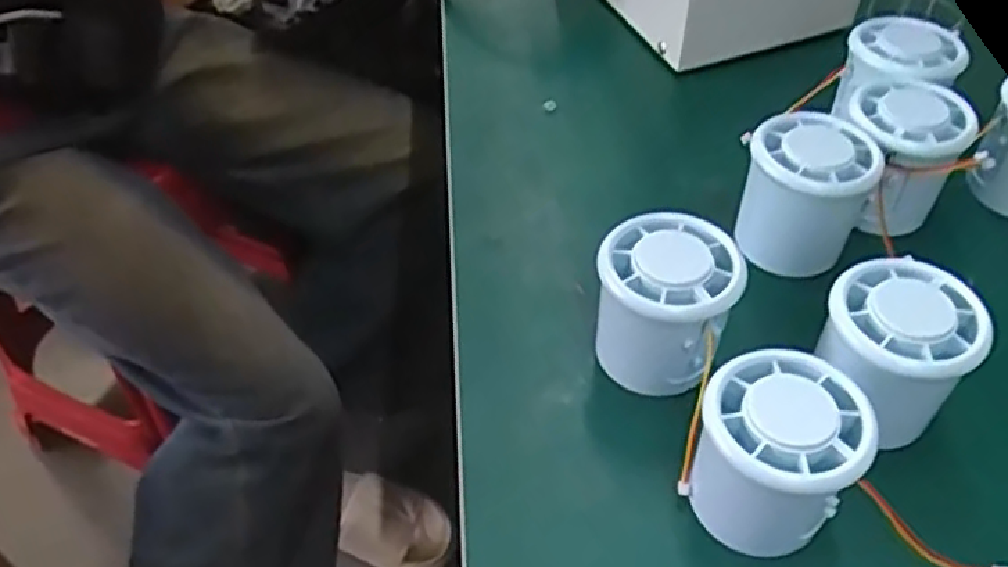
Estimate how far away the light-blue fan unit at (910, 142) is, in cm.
42.2
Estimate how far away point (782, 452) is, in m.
0.288
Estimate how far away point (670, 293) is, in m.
0.338
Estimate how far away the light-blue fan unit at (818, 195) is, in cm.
40.8
